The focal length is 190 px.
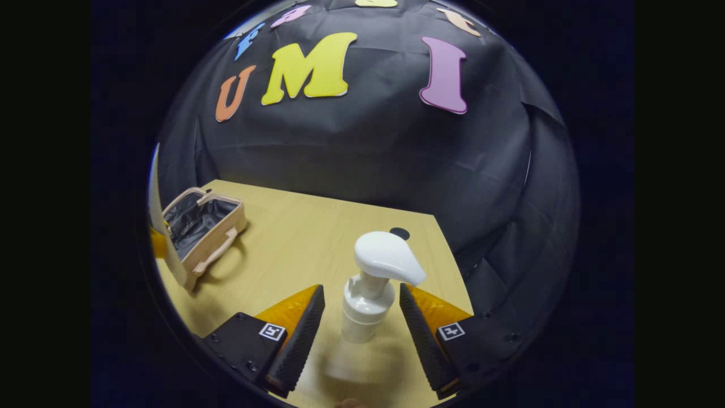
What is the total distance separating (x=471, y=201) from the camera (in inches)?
23.59

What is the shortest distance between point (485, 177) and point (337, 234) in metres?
0.552

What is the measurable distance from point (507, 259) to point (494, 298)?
0.221 metres

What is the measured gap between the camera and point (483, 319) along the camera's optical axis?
0.231ft

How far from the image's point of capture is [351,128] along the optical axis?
0.519 m

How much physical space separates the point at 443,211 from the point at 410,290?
0.587 metres

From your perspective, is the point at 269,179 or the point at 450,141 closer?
the point at 450,141

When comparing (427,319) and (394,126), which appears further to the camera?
(394,126)

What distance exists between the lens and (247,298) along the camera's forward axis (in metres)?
0.246

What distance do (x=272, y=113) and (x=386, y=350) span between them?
2.644ft

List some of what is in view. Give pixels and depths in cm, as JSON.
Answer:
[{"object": "white pump bottle", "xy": [368, 300], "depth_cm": 14.2}]

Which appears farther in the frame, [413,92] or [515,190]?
[515,190]

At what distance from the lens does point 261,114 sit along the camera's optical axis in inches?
20.23

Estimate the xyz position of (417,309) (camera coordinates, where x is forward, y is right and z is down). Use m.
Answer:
(0.105, 0.038, 0.066)

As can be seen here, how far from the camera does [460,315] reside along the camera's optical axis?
8.9 centimetres

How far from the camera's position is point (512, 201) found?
0.565 m

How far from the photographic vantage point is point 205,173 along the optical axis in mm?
623

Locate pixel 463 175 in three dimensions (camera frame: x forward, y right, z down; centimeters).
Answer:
(55.3, 35.6, -17.5)
